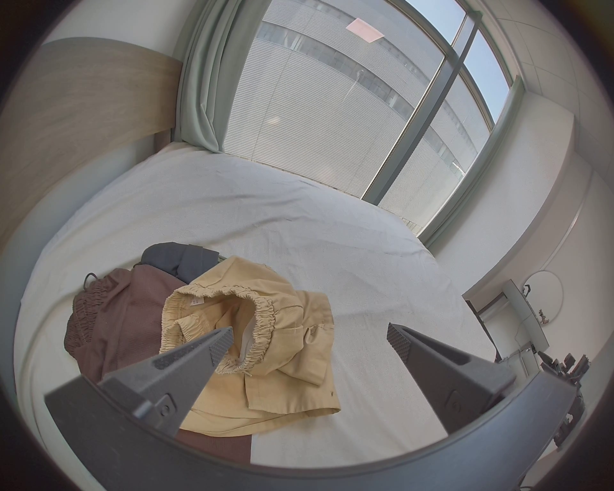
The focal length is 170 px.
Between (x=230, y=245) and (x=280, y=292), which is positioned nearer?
(x=280, y=292)

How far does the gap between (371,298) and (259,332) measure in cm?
40.7

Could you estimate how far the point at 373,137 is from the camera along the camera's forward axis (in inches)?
44.17

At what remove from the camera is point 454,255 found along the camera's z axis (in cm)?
152.3

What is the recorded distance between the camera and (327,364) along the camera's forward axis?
0.820ft

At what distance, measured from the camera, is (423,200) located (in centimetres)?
154.2

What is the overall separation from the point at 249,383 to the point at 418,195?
6.373 ft

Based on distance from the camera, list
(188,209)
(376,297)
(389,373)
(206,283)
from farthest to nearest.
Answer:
(376,297) > (188,209) > (389,373) > (206,283)

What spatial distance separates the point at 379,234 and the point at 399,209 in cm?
94.1

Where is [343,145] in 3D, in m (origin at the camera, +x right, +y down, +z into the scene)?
(0.280, -0.767, 1.140)

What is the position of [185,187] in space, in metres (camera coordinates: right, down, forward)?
(-0.412, -0.197, 0.468)

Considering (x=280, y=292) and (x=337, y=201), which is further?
(x=337, y=201)

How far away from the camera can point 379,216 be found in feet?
3.914

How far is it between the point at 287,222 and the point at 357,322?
15.40 inches

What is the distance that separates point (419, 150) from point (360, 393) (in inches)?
66.41

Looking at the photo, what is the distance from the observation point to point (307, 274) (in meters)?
0.438

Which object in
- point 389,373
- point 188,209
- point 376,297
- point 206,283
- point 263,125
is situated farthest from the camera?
point 263,125

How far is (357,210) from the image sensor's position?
3.455 feet

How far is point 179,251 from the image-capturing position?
0.868 ft

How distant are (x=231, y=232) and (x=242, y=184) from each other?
0.328 meters

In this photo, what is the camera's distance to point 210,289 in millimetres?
196

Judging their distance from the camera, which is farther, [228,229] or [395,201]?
[395,201]

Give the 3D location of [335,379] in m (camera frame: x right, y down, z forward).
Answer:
(0.056, 0.257, 0.261)
